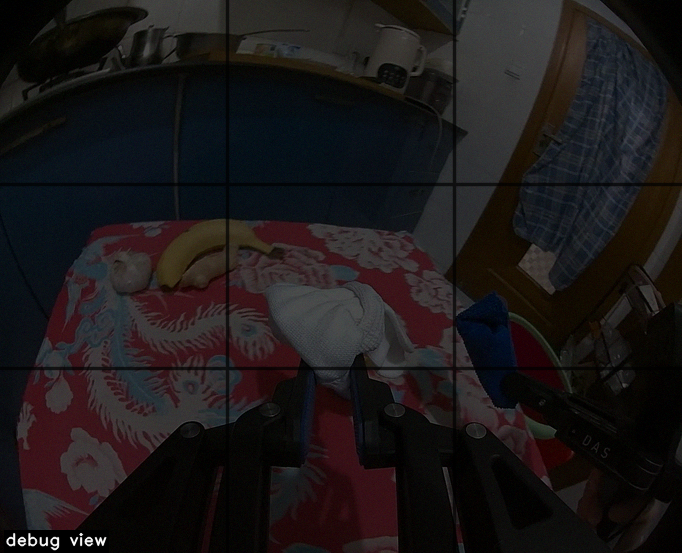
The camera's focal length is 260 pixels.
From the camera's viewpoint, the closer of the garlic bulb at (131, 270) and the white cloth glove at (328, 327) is the white cloth glove.
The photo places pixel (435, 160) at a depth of 1064 millimetres.
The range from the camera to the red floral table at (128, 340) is 195 millimetres.
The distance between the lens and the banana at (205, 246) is 291 millimetres.
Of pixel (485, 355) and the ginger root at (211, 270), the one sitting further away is the ginger root at (211, 270).
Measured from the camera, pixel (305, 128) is 527 millimetres away.
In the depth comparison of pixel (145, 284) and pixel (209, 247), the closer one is pixel (145, 284).
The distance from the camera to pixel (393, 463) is 63 millimetres.
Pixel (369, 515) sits 148 millimetres from the camera.
